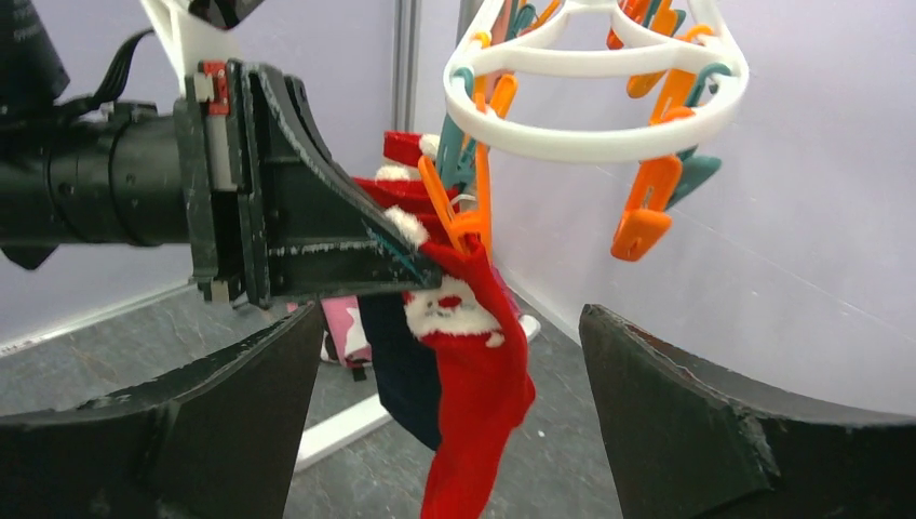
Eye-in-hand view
the teal clip seen at (453,148) vs the orange clip seen at (678,83) gripper proximity: The teal clip.
